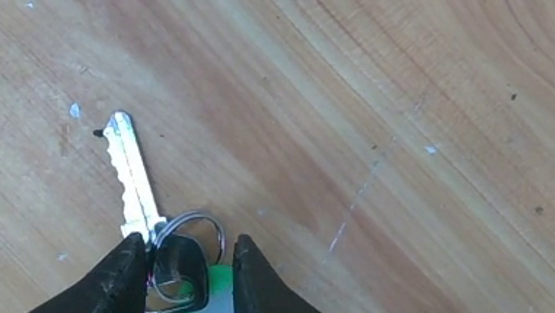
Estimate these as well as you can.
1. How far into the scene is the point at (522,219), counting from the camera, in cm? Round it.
16 cm
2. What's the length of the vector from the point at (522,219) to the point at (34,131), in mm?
124 mm
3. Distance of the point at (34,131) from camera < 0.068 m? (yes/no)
no
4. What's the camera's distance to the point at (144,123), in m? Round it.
0.15 m
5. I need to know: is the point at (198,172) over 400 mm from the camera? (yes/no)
no
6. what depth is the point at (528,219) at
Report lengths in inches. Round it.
6 in
